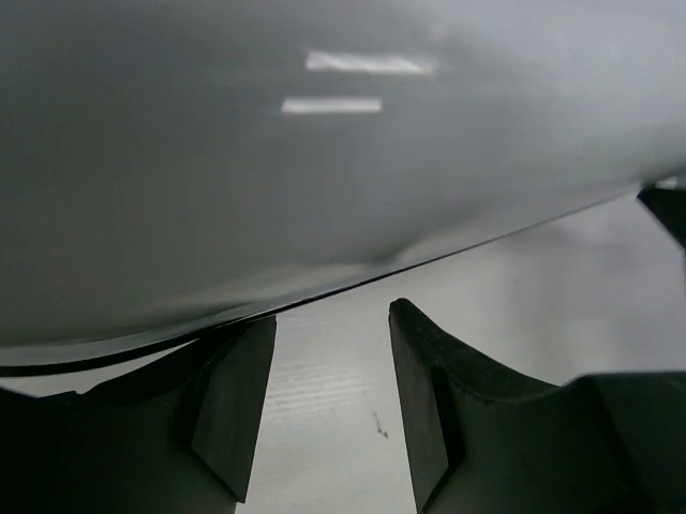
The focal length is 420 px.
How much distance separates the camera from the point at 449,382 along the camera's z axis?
0.250 ft

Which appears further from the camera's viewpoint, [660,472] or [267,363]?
[267,363]

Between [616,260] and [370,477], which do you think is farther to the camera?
[616,260]

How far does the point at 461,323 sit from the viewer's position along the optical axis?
1.118 ft

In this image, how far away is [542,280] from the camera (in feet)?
1.321

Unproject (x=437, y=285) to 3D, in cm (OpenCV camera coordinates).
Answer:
(7.9, 2.0, 33.2)

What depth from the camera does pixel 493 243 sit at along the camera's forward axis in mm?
372

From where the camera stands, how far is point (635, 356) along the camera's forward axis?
47.4 cm

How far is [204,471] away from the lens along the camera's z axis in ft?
0.262

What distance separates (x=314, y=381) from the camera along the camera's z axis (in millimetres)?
270

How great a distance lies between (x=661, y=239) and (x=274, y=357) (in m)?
0.557

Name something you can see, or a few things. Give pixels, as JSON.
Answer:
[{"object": "shell", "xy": [322, 161]}]

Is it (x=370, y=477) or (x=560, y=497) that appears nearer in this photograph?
(x=560, y=497)

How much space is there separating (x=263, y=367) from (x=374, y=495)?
20.3cm

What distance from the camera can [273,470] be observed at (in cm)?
25.0

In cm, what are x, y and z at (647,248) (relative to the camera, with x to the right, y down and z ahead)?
(39.3, -1.5, 51.8)

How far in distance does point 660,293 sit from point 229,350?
2.006 ft

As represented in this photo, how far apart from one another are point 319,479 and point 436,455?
0.221 m
